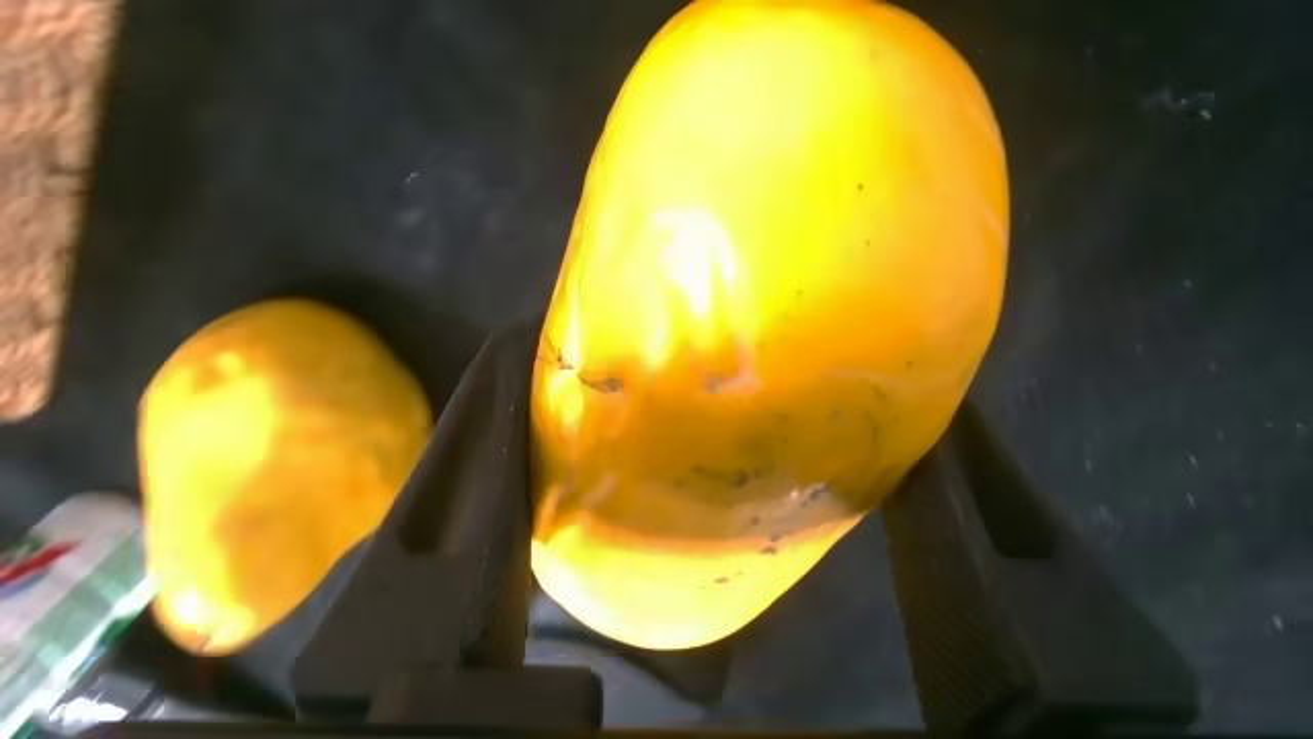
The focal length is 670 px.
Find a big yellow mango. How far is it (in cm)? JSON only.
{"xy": [772, 315], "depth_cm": 7.9}
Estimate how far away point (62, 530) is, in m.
0.251
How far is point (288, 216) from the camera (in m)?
0.175
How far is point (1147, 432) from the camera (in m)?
0.171
